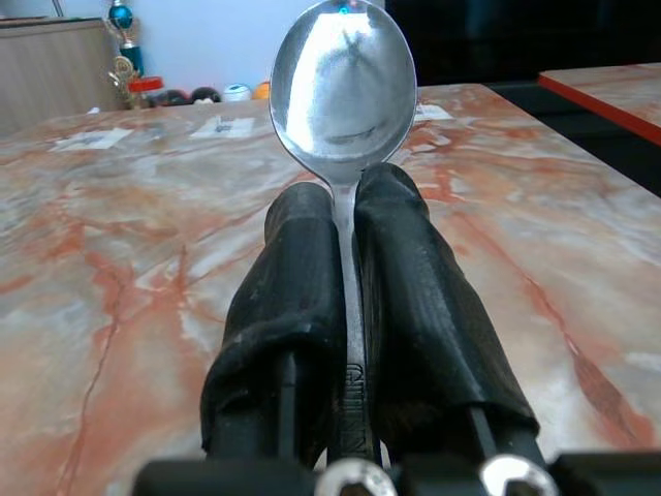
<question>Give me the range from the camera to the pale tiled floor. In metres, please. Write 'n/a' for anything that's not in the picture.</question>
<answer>n/a</answer>
<question>Give the pixel coordinates of a spoon. Write 'n/a' for anything that's not in the picture.</question>
<answer><345, 87></answer>
<question>Say the depth of the spot at <39, 74>. In metres, please.</question>
<answer>About 1.044 m.</answer>
<question>Tell me the distance from the camera to the spot at <250, 125>. In metres, please.</question>
<answer>About 0.685 m.</answer>
